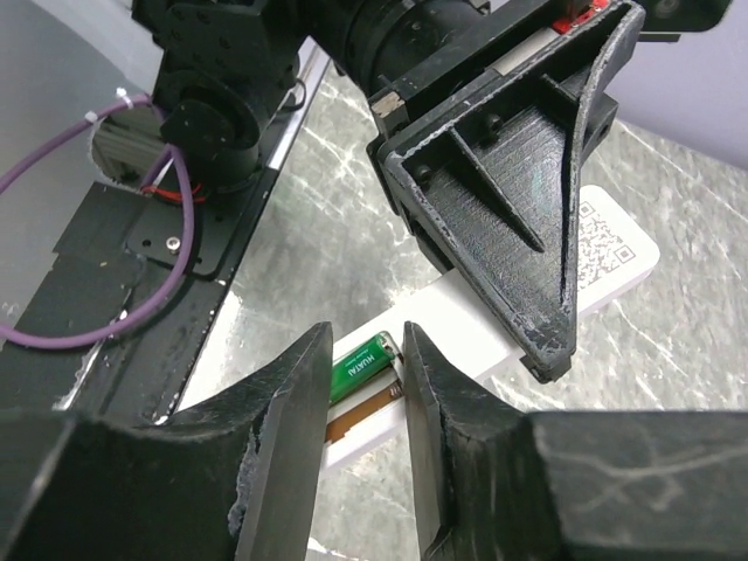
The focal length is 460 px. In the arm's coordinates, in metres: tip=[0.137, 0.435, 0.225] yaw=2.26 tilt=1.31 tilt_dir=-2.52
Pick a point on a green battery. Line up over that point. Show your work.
Green battery: at (375, 355)
Going straight down, the gripper lands at: (363, 339)
Error right in the image ≈ 0.003 m
Error up in the image ≈ -0.005 m
Image right, in the arm's axes = (cos(yaw), sin(yaw)) = (cos(2.26), sin(2.26)) = (-0.636, 0.772)
Image up, in the arm's axes = (-sin(yaw), cos(yaw)) = (-0.772, -0.636)
Move = error right × image right + error up × image up = 0.003 × (-0.636, 0.772) + (-0.005) × (-0.772, -0.636) = (0.002, 0.005) m
Goal = tip + move = (0.137, 0.435) + (0.002, 0.005) = (0.139, 0.440) m
Distance to move = √(0.002² + 0.005²) = 0.005 m
Lined up before the move (within 0.02 m)? 0.005 < 0.02, so yes
